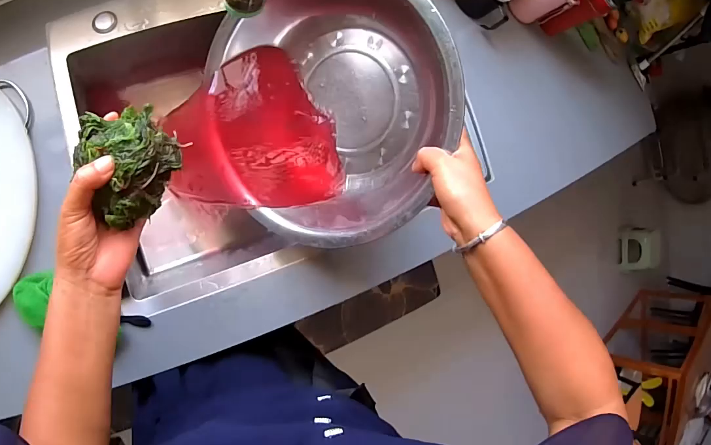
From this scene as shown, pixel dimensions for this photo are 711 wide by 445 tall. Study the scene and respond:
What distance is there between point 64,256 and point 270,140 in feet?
1.065

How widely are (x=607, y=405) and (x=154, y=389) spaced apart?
503mm

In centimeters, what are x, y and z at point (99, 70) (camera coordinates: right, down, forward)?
(-39.3, -24.2, 50.6)

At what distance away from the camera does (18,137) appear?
1.223 ft

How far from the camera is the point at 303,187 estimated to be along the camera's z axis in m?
0.539

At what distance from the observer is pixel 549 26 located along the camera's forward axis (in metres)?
0.813

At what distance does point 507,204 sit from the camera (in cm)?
74.2

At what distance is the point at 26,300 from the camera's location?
0.371m

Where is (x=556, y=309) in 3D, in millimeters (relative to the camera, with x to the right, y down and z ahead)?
(178, 75, 316)

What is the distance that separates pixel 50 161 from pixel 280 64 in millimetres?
347

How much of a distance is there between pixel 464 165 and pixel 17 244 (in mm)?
532

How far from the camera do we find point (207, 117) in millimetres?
519

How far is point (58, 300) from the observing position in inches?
10.29

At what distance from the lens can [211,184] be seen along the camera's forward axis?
537mm

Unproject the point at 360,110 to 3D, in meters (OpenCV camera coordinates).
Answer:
(0.009, -0.148, 0.523)

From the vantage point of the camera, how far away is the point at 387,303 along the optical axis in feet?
5.038
